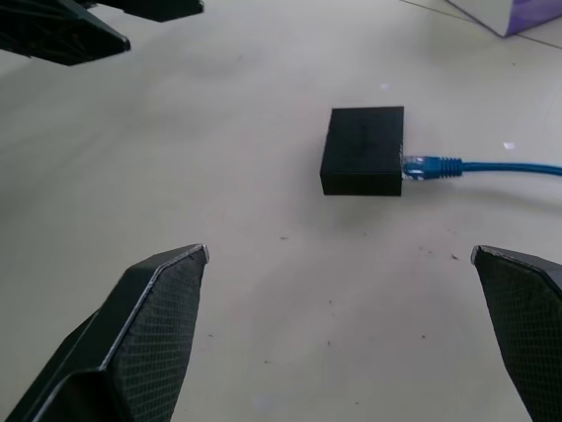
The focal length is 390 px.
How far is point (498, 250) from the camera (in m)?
0.093
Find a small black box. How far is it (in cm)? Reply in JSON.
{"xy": [365, 137], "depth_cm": 21.2}
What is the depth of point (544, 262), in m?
0.079
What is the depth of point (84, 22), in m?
0.170
